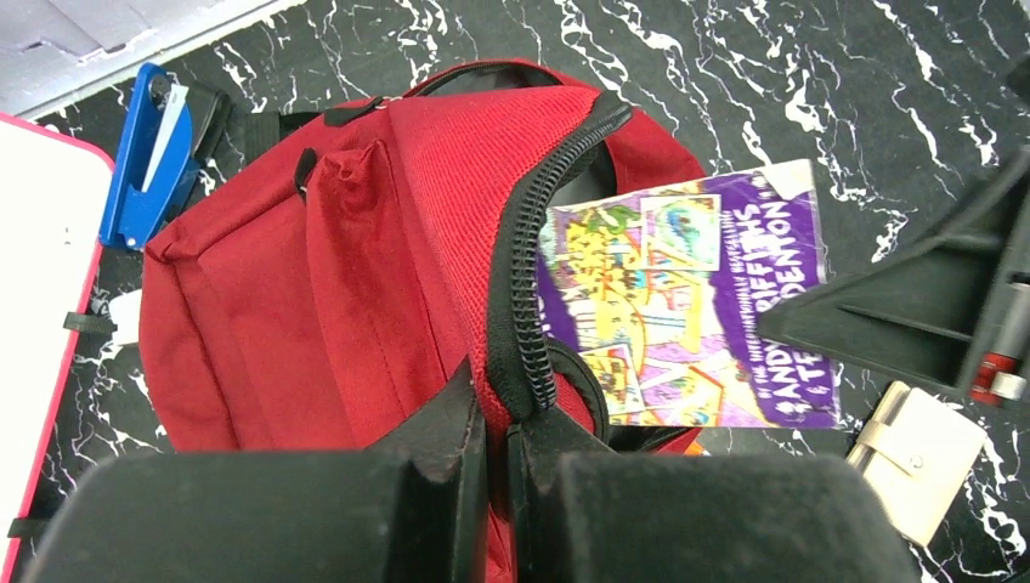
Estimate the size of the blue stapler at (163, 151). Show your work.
True size ≈ 13.6 cm
Endpoints: (131, 248), (185, 87)
Apparent size = √((185 − 131)² + (248 − 87)²) = 170 px
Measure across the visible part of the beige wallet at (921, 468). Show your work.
True size ≈ 8.4 cm
Endpoints: (861, 434), (957, 488)
Apparent size = √((957 − 861)² + (488 − 434)²) = 110 px
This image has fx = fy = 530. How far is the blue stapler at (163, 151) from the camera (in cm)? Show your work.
Distance from the camera = focal length × true size / apparent size = 530 × 13.6 / 170 = 42.4 cm
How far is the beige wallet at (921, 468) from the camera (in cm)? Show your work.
Distance from the camera = focal length × true size / apparent size = 530 × 8.4 / 110 = 40.5 cm
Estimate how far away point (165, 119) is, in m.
0.415
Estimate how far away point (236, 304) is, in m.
0.328
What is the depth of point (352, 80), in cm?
45.1
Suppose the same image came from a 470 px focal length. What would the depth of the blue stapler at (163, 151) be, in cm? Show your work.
Distance from the camera = focal length × true size / apparent size = 470 × 13.6 / 170 = 37.6 cm
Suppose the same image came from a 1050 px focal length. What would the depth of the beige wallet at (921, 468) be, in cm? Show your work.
Distance from the camera = focal length × true size / apparent size = 1050 × 8.4 / 110 = 80.2 cm
